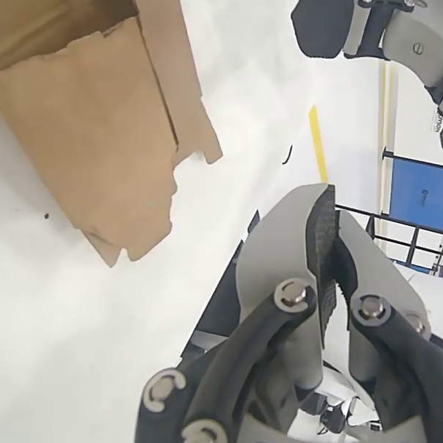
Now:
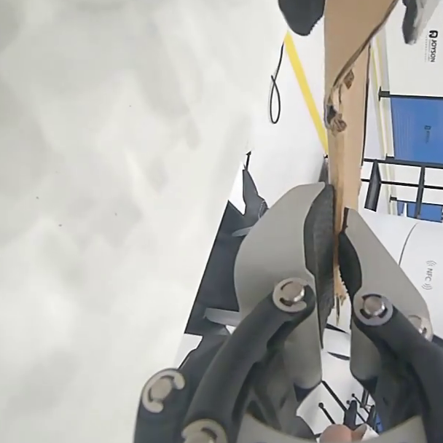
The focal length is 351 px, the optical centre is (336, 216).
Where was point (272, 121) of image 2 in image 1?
[284, 162]
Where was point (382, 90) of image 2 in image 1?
[386, 150]
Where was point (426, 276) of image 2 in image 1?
hidden
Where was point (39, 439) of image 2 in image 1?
[52, 410]
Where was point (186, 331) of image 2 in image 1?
hidden
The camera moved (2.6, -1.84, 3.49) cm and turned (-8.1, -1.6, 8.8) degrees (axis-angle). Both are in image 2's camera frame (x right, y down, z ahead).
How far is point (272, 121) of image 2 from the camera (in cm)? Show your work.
In image 1: (284, 162)
Lens distortion: small
Corrected for the turn = (284, 162) rotated by (8.1, 1.6, -8.8) degrees = (281, 118)
Shift in x = 281 - 272 = 9 px, too small to triangulate
Depth by eye: about 171.1 cm
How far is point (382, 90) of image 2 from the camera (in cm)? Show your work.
In image 1: (386, 150)
Lens distortion: small
Corrected for the turn = (386, 150) rotated by (8.1, 1.6, -8.8) degrees = (383, 89)
Shift in x = 383 - 382 = 1 px, too small to triangulate
Depth by eye: about 400.2 cm
